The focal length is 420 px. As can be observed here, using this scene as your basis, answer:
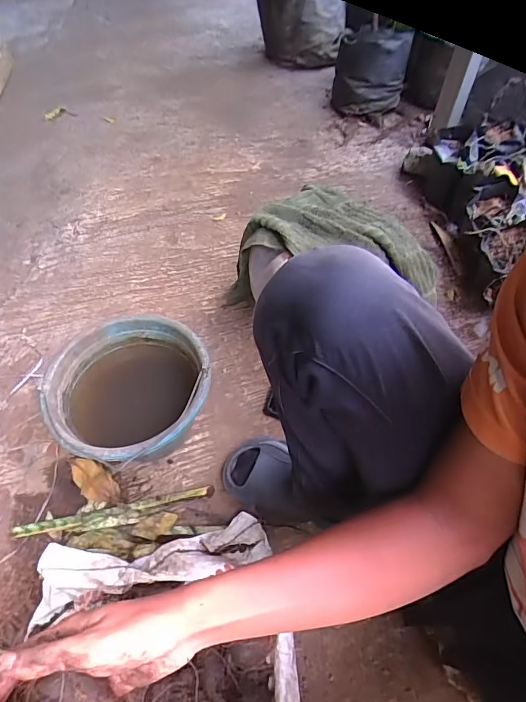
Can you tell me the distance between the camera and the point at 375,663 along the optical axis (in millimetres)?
578

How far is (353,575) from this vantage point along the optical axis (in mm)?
356

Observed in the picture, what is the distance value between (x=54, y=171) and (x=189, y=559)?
39.06 inches

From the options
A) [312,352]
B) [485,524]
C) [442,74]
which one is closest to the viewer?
[312,352]

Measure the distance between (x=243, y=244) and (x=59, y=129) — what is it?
0.83m

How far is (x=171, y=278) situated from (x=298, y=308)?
28.28 inches

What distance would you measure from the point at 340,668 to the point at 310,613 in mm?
317

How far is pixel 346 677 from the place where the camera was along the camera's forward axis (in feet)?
1.86

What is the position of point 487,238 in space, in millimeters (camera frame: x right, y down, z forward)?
(434, -217, 814)

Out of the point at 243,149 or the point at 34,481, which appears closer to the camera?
the point at 34,481

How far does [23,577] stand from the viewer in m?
0.63

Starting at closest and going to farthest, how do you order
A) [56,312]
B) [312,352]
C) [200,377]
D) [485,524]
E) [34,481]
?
[312,352]
[485,524]
[200,377]
[34,481]
[56,312]

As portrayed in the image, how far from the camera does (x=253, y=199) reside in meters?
1.11

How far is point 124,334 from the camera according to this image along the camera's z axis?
0.73m

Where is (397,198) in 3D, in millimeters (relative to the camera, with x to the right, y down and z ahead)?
(339, -386, 1066)

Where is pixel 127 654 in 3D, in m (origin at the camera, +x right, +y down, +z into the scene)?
(-0.096, 0.215, 0.298)

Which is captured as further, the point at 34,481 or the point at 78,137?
the point at 78,137

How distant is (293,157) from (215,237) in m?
0.36

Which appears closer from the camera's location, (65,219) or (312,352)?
(312,352)

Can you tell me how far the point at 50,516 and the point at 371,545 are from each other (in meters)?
0.54

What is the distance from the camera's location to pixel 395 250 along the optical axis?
0.66 m

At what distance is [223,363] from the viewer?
84.4 cm

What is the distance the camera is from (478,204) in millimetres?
868
